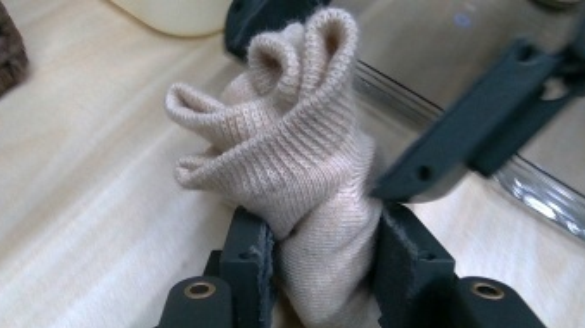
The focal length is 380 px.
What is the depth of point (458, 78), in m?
0.17
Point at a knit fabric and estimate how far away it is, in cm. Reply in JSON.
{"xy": [287, 161], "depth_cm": 6.9}
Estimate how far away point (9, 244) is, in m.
0.11
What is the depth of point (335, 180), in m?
0.07
